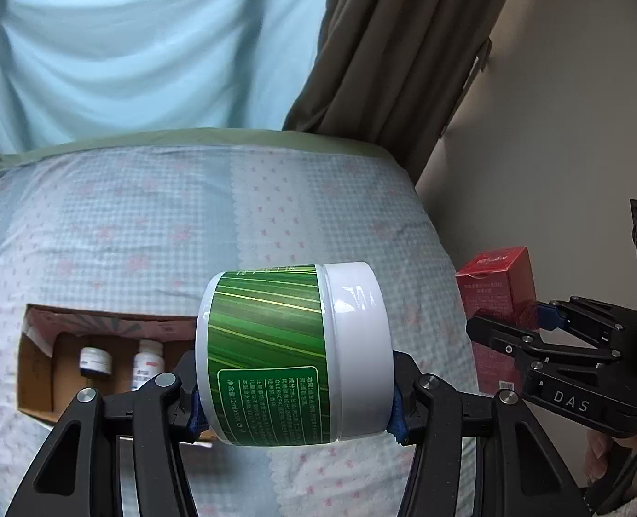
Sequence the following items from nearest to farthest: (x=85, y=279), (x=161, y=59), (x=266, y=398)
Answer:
(x=266, y=398) < (x=85, y=279) < (x=161, y=59)

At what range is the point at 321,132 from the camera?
802 millimetres

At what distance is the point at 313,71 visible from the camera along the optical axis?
2.109ft

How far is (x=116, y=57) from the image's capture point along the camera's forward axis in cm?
53.2

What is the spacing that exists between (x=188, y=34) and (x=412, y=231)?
856 mm

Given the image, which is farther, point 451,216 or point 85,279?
point 451,216

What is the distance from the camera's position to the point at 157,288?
17.14 inches

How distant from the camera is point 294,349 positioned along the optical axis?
69mm

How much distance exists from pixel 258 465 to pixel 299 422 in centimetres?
38.8

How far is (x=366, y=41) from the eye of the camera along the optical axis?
1.757 feet

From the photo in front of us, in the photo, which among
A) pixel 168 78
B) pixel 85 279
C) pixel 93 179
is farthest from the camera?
pixel 168 78

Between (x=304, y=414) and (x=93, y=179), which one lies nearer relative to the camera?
(x=304, y=414)

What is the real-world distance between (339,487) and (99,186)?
2.534 feet

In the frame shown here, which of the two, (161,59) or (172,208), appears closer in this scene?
(172,208)

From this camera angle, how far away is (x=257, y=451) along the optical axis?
0.350m

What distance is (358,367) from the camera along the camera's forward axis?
0.227 feet

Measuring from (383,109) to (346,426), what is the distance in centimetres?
88.5

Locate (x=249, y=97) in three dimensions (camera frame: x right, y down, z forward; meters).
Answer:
(-0.227, -0.549, 0.833)

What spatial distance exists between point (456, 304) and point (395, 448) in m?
0.348

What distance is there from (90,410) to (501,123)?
35.48 inches

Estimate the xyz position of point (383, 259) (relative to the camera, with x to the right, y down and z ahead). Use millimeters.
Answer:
(139, 2, 600)

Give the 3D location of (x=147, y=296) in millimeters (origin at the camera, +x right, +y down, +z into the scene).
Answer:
(-295, 68, 421)

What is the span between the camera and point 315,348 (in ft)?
0.228
